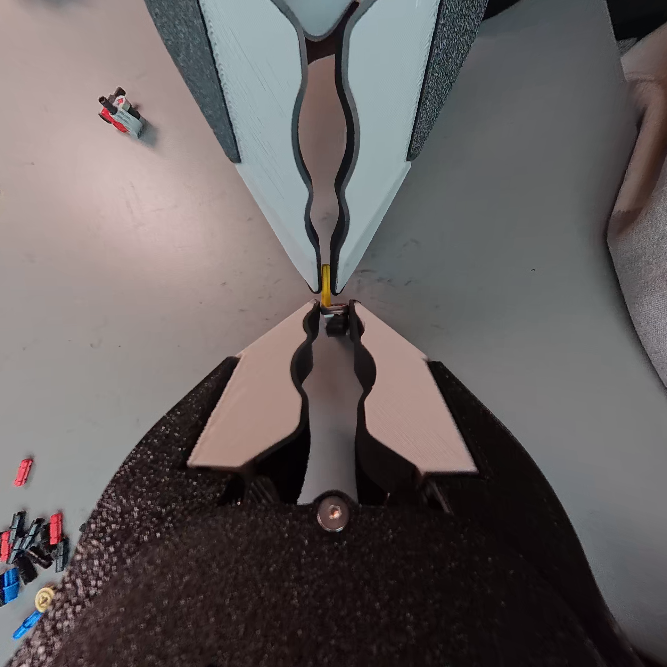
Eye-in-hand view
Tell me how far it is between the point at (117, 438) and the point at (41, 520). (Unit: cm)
6.4 cm
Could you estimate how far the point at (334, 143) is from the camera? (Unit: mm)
177 mm
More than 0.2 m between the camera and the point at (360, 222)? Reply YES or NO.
NO
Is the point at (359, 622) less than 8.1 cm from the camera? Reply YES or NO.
YES
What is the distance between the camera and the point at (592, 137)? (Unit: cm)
15.9 cm
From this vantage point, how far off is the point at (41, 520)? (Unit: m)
0.167 m
